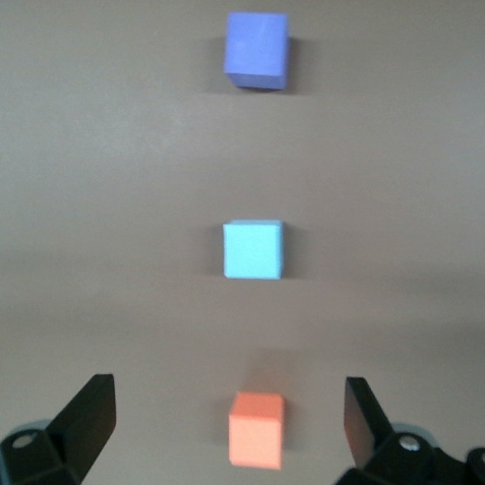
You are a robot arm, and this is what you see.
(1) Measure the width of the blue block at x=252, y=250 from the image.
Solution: 66 mm, roughly.
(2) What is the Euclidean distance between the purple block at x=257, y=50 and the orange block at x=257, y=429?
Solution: About 431 mm, straight-line.
